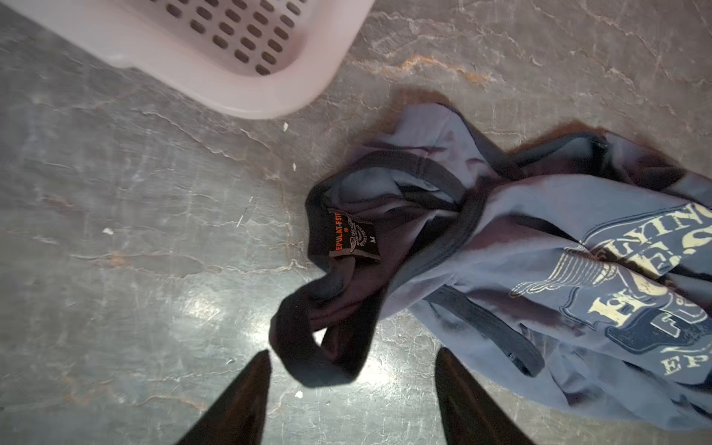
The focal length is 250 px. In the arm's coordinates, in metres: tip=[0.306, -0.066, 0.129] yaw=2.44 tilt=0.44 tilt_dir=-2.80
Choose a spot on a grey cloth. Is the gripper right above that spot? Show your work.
Grey cloth: at (577, 223)
Spot straight below the gripper: (321, 271)
Gap right in the picture ≈ 0.210 m
Gap up in the picture ≈ 0.038 m
Picture right, in the arm's axes = (cos(yaw), sin(yaw)) = (cos(2.44), sin(2.44)) = (-0.764, 0.645)
Picture up, in the arm's axes = (-sin(yaw), cos(yaw)) = (-0.645, -0.764)
Move = gap right * picture right + gap up * picture up = 0.210 * (-0.764, 0.645) + 0.038 * (-0.645, -0.764) = (-0.185, 0.106) m
Target = tip + move = (0.306, -0.066) + (-0.185, 0.106) = (0.121, 0.040) m
Length of the move = sqrt((-0.185)^2 + 0.106^2) = 0.213 m
Lined up (within 0.02 m)? 0.213 >= 0.02, so no
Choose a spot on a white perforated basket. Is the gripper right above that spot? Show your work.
White perforated basket: at (253, 56)
Spot straight below the gripper: (321, 271)
Gap right in the picture ≈ -0.048 m
Gap up in the picture ≈ 0.152 m
Picture right, in the arm's axes = (cos(yaw), sin(yaw)) = (cos(2.44), sin(2.44)) = (-0.764, 0.645)
Picture up, in the arm's axes = (-sin(yaw), cos(yaw)) = (-0.645, -0.764)
Move = gap right * picture right + gap up * picture up = -0.048 * (-0.764, 0.645) + 0.152 * (-0.645, -0.764) = (-0.061, -0.147) m
Target = tip + move = (0.306, -0.066) + (-0.061, -0.147) = (0.245, -0.213) m
Length of the move = sqrt((-0.061)^2 + (-0.147)^2) = 0.159 m
Lined up (within 0.02 m)? 0.159 >= 0.02, so no
